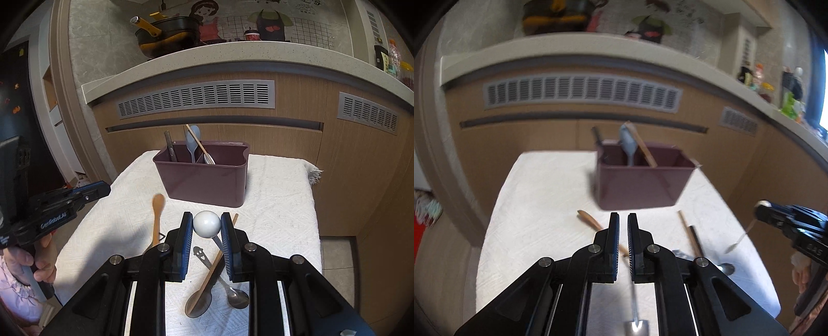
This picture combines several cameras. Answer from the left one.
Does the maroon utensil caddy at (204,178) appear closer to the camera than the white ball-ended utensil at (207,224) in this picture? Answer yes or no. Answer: no
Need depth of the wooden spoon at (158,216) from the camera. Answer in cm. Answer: 33.0 cm
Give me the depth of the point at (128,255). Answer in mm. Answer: 251 mm
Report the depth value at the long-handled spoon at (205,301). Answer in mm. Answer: 173 mm
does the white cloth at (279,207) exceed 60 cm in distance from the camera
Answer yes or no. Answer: no
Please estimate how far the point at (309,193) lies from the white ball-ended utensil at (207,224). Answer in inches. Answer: 12.4 in
